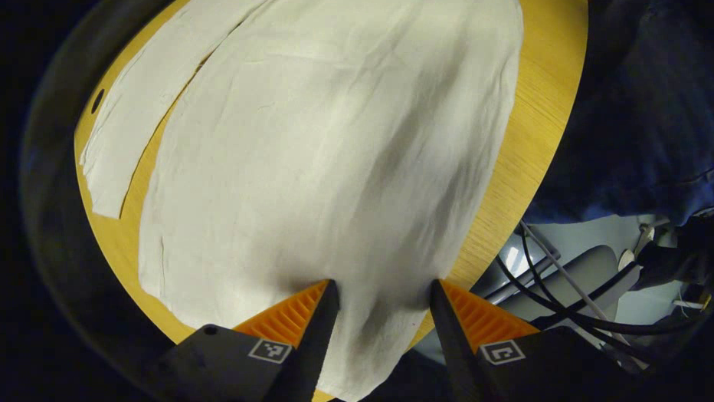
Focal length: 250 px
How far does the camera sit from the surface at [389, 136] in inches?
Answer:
about 5.4 in
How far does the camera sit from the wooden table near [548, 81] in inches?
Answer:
about 4.7 in
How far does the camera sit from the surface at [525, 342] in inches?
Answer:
about 2.3 in
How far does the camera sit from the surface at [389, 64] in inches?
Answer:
about 5.4 in
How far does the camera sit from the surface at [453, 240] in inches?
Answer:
about 5.4 in
